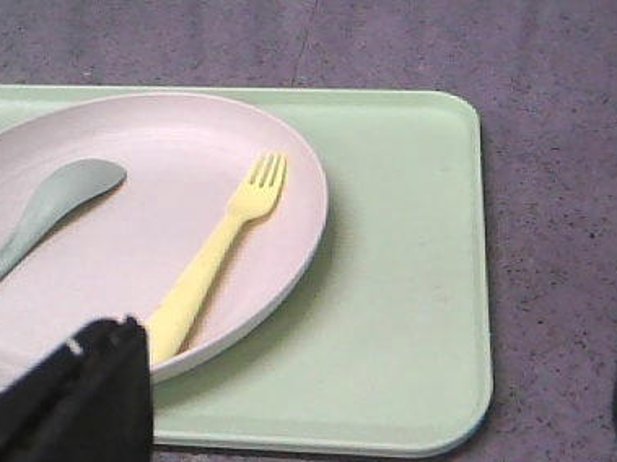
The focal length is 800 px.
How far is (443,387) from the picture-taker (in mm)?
359

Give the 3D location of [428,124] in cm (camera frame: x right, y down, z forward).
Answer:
(7.7, -6.8, 50.8)

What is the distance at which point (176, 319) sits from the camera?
39.0 centimetres

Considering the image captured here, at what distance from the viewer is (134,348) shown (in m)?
0.114

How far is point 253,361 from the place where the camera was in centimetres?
37.9

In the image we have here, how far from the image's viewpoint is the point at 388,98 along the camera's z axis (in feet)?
1.716

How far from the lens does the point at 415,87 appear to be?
1.799 feet

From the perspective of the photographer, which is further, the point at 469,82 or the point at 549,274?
the point at 469,82

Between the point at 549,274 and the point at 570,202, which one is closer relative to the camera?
the point at 549,274

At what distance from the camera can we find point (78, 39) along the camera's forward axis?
2.087ft

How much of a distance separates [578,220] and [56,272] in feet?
0.915

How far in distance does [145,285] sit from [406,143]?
181 millimetres

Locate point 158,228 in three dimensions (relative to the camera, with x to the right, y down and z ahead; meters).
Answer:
(-0.082, -0.002, 0.448)

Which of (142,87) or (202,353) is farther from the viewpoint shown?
(142,87)

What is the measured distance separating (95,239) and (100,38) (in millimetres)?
253

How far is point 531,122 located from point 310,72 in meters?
0.165

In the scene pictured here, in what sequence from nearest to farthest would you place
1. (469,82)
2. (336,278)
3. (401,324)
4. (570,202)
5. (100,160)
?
(401,324) → (336,278) → (570,202) → (100,160) → (469,82)

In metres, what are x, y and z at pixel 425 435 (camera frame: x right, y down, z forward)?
(0.049, 0.084, 0.343)

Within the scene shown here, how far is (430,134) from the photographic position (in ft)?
1.640

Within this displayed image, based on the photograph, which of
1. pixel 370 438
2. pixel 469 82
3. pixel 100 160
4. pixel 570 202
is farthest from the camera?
pixel 469 82

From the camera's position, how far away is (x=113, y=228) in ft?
1.482

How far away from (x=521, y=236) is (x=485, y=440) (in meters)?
0.128

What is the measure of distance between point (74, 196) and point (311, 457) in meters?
0.208
